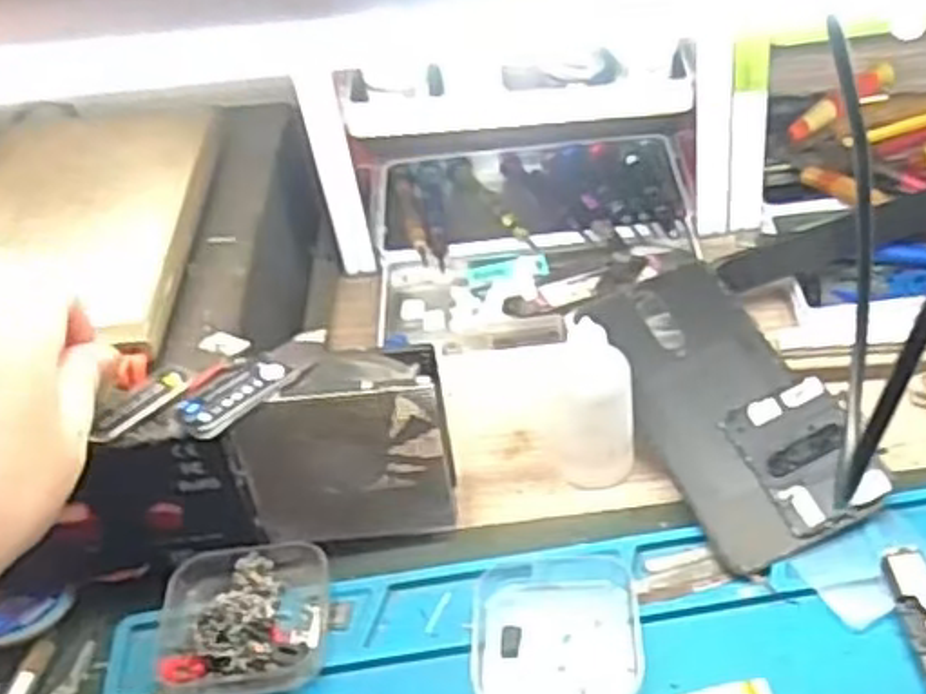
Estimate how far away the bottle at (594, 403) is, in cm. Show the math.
Edge pixels: (588, 317), (588, 489)
Physical size ≈ 7.5 cm
Size in the image = 489 − 317 = 172 px
Focal length ≈ 1040 px
Depth = focal length × physical size ÷ size in the image = 1040 × 7.5 ÷ 172 = 45.3 cm
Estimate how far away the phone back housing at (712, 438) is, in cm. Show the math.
Edge pixels: (652, 275), (815, 544)
Physical size ≈ 14.3 cm
Size in the image = √((815 − 652)² + (544 − 275)²) = 315 px
Depth = focal length × physical size ÷ size in the image = 1040 × 14.3 ÷ 315 = 47.2 cm
